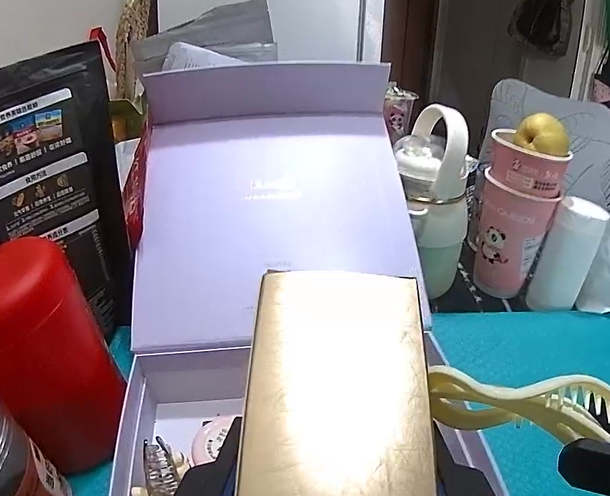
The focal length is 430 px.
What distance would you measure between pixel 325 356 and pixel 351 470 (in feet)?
0.095

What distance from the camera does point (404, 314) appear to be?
0.110 metres

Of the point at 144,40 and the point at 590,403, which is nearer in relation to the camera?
the point at 590,403

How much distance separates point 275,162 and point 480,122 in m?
2.772

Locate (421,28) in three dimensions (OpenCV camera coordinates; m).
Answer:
(0.978, -1.975, 3.351)

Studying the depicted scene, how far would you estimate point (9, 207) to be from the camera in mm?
267

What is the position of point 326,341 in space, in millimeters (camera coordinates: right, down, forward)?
(5, 23, 104)

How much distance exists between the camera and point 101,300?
341 millimetres

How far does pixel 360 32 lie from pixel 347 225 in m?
0.737

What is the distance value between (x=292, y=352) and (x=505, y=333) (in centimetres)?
33.8

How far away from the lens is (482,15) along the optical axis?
250.0 cm

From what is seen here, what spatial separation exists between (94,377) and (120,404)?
0.037 m

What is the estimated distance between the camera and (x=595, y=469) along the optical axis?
9.3 centimetres

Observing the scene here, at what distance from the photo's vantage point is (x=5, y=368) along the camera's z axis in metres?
0.197

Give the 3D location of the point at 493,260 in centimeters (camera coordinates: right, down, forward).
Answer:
(20.1, 0.9, 43.0)

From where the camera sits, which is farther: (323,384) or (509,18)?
(509,18)

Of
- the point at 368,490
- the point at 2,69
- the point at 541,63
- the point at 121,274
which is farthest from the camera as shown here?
the point at 541,63

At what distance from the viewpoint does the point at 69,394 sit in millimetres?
232

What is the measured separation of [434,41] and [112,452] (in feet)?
12.423

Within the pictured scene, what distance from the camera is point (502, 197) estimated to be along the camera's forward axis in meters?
0.392

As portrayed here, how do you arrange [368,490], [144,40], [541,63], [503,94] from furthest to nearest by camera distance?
1. [541,63]
2. [503,94]
3. [144,40]
4. [368,490]

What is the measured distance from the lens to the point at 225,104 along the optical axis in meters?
0.383

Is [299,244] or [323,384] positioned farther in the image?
[299,244]
